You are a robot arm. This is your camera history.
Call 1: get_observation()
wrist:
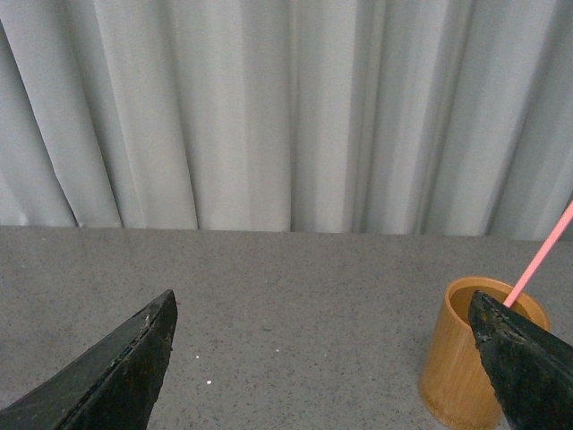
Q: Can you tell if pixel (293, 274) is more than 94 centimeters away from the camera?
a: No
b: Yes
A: a
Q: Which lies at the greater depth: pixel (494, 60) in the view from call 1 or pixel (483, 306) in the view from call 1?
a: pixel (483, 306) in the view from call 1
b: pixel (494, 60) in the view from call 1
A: b
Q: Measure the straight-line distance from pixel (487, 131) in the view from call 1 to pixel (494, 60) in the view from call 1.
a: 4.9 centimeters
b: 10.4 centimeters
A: b
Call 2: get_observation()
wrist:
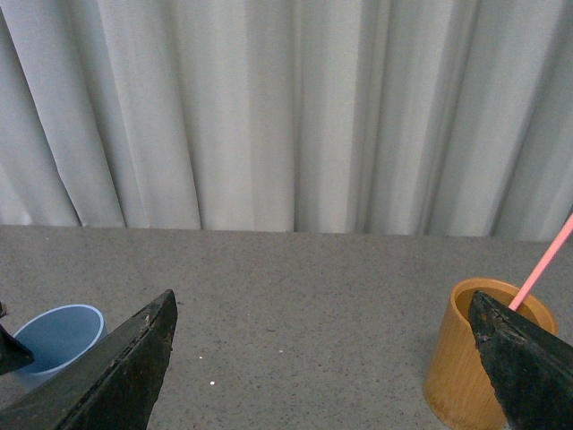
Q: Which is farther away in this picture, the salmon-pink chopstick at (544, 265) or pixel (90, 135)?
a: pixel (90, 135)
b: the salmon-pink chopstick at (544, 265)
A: a
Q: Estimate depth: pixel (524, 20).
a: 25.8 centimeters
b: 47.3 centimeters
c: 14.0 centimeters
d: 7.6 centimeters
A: b
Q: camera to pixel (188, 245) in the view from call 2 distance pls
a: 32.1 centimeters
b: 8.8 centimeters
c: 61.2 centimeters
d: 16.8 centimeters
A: c
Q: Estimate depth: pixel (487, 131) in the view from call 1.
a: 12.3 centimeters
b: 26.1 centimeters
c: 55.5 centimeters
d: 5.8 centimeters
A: c
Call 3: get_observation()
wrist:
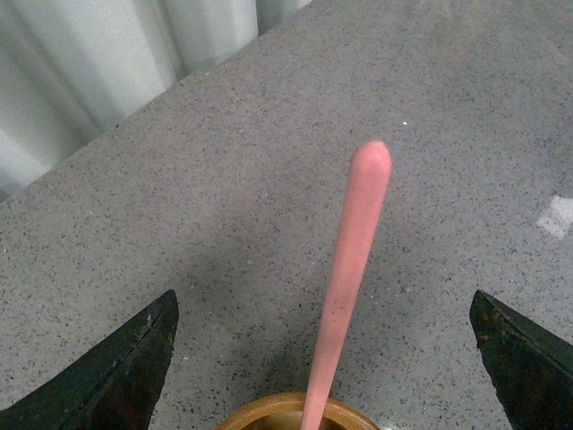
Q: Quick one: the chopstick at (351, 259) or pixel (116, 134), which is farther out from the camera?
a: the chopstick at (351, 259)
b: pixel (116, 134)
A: b
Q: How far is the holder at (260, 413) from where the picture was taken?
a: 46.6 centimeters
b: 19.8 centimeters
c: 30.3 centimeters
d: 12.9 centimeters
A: d
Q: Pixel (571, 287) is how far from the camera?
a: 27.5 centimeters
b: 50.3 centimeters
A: a
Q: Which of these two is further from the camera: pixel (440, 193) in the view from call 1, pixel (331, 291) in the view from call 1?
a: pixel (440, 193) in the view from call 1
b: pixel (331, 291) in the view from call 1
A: a
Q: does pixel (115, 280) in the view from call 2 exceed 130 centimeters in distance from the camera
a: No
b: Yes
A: a
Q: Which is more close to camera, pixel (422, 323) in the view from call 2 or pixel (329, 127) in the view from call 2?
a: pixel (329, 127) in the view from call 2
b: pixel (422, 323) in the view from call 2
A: b
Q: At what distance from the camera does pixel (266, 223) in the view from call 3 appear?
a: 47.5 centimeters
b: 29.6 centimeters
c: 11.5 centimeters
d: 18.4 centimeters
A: b
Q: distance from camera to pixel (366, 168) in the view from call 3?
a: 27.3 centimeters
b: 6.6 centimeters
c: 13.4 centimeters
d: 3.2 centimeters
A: b
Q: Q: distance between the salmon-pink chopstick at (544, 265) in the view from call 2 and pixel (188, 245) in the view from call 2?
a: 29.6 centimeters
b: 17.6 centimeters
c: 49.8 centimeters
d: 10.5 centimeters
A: c
